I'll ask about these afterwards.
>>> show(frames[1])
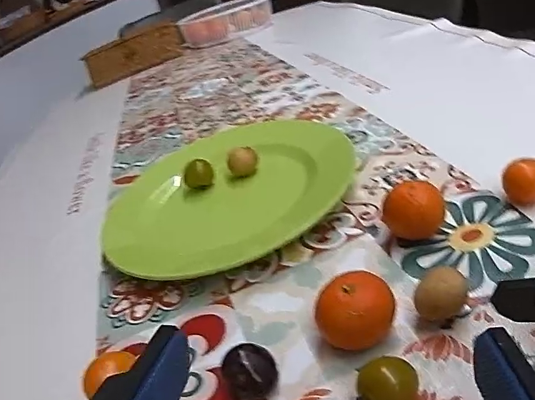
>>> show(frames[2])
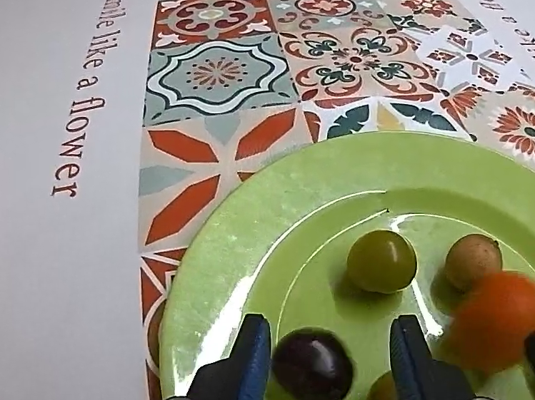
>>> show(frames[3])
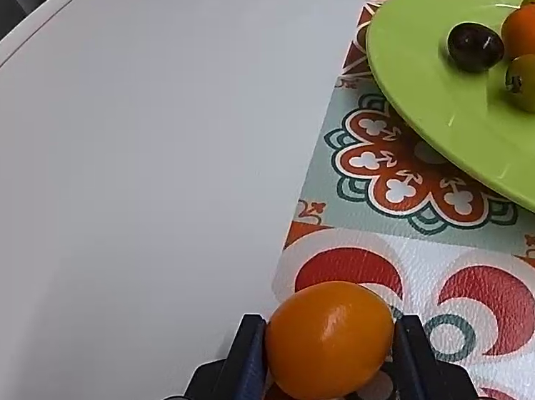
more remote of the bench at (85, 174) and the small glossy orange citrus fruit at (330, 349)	the bench
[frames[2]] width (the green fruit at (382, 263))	3 centimetres
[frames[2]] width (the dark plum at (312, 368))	3 centimetres
